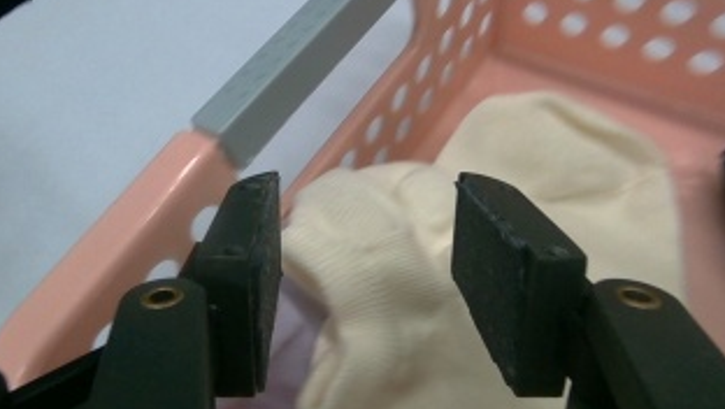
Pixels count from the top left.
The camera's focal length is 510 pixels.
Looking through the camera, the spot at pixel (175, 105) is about 0.23 meters away.
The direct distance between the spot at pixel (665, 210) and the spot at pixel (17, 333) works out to 0.17 meters.
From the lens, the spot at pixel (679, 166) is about 0.18 meters away.
